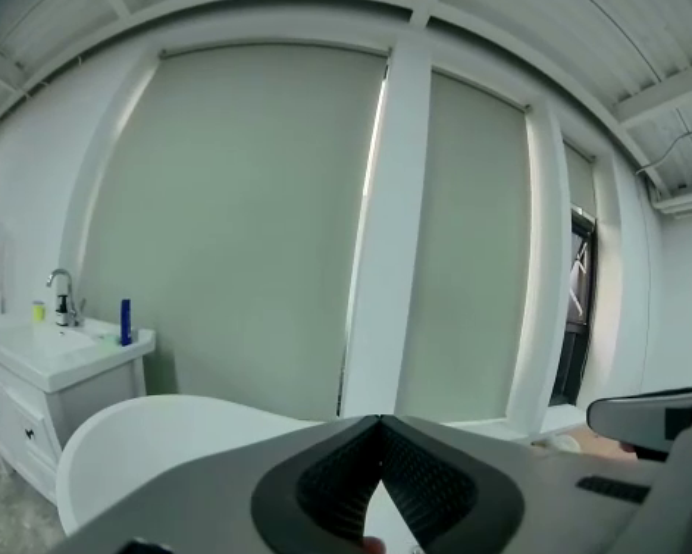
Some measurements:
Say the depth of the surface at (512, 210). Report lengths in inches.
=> 42 in
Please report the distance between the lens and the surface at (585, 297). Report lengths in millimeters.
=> 1169 mm
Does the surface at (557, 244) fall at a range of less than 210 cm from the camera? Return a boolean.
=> true
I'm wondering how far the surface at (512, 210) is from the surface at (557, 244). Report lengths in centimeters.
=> 32 cm
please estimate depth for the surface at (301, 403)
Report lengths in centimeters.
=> 92 cm
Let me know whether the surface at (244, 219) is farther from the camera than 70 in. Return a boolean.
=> false
